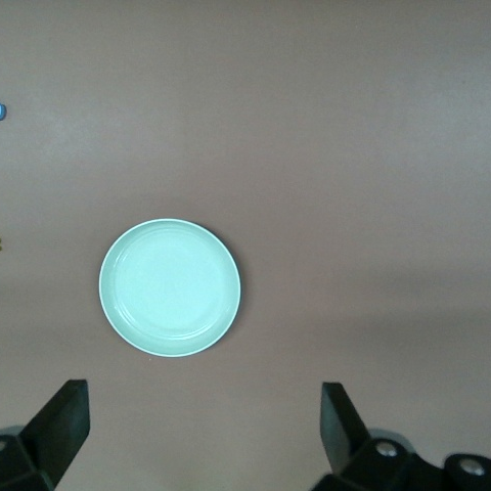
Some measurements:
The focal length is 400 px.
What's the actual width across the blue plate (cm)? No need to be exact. 20
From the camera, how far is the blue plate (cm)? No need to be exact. 57
